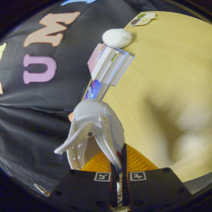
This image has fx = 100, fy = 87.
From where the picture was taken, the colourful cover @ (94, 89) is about 510 mm away.
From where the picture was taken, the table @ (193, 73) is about 146 mm away.
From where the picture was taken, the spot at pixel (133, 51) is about 325 mm away.
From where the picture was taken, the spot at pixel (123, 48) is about 376 mm away.
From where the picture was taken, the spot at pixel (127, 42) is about 326 mm away.
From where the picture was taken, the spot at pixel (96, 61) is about 391 mm away.
